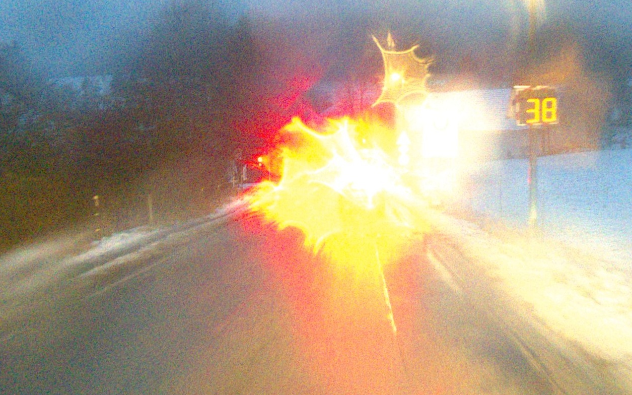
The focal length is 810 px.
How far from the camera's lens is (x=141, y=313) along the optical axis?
924 centimetres

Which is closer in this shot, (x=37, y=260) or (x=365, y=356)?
(x=365, y=356)

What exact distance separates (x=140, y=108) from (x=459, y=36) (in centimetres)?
1129

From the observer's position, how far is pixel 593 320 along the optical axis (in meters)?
7.97

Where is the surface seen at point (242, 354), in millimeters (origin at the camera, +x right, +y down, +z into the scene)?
(-622, 1285, 7093)

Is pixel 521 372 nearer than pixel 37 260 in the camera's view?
Yes

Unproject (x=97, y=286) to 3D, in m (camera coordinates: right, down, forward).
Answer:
(-3.29, 1.28, 12.64)

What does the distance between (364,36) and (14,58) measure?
1442 cm

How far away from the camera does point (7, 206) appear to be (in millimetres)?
16773

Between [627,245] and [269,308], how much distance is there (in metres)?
10.8

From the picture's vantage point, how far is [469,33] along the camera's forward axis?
2795 cm

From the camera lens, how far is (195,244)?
19144 millimetres

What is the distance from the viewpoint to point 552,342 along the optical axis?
7.26 meters

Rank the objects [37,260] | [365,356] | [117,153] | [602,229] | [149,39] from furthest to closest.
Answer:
[149,39] → [117,153] → [602,229] → [37,260] → [365,356]

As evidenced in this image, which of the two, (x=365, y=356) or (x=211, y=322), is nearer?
(x=365, y=356)

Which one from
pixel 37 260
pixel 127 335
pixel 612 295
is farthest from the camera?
pixel 37 260

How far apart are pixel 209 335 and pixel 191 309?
1.47 meters

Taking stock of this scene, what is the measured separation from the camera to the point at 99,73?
30132mm

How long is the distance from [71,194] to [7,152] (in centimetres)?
593

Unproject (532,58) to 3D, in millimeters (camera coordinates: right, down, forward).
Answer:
(3294, -2023, 12133)

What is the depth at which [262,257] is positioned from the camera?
1503cm

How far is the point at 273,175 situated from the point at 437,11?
53202 mm

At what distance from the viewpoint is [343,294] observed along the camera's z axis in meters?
10.1
